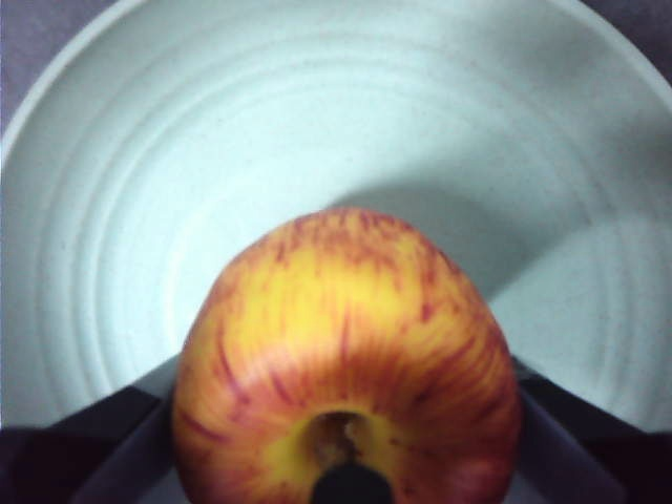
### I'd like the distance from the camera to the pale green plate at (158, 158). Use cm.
approximately 12.8 centimetres

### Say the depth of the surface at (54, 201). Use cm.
approximately 12.4 centimetres

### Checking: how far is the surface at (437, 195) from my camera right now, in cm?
approximately 12.9 centimetres

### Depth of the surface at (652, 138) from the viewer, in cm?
approximately 10.8 centimetres

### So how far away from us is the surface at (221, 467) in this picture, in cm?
approximately 7.9 centimetres

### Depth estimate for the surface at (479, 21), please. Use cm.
approximately 10.8 centimetres

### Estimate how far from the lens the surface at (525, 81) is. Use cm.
approximately 11.3 centimetres

